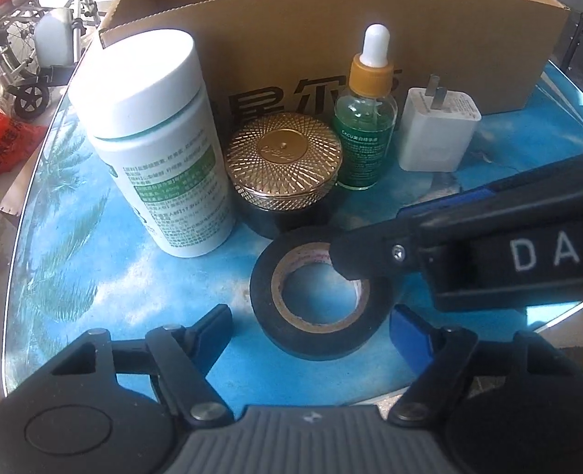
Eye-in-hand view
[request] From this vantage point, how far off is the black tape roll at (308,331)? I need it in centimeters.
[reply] about 14.5 cm
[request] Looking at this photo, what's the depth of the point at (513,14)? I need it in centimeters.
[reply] about 15.8 cm
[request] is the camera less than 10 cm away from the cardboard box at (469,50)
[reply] no
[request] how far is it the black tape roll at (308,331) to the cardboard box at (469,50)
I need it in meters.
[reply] about 0.203 m
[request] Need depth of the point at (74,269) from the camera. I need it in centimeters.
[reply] about 17.8 cm
